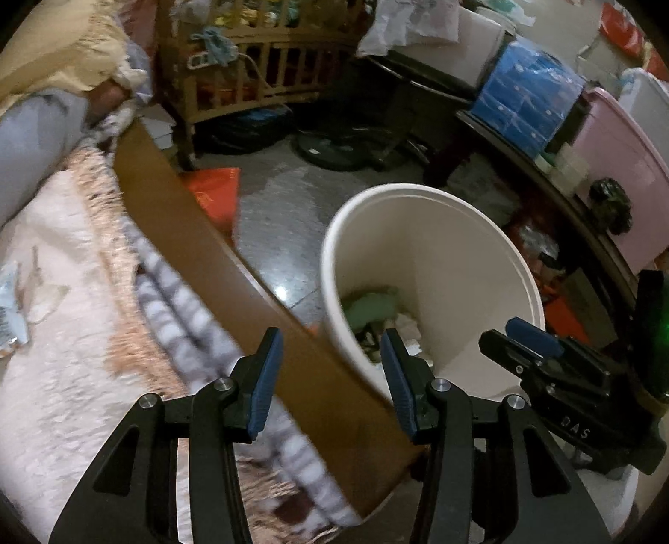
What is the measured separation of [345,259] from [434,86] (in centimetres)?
85.0

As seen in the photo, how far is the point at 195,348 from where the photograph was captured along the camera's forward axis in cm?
13.3

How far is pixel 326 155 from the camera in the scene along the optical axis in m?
1.019

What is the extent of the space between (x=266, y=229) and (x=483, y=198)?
0.745 m

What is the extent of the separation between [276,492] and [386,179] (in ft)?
3.709

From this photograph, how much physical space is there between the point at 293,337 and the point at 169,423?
114 mm

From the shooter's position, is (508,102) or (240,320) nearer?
(240,320)

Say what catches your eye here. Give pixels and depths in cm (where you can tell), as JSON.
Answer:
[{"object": "dark shelf", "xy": [561, 199]}, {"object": "pink tub", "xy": [621, 164]}, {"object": "pink blanket", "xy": [57, 378]}, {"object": "red box", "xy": [215, 190], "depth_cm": 69.0}]

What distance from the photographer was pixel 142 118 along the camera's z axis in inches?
28.09

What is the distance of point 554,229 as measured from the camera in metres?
0.717

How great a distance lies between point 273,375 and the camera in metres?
0.098

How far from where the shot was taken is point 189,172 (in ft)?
2.331

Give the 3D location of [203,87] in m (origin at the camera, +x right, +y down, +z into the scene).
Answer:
(-0.443, -0.629, 0.647)

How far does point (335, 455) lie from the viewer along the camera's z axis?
0.131 meters

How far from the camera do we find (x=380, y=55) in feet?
2.303

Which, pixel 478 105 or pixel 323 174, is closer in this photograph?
pixel 478 105

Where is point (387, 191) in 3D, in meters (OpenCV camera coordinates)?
(0.057, -0.087, 0.275)

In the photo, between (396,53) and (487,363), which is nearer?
(487,363)
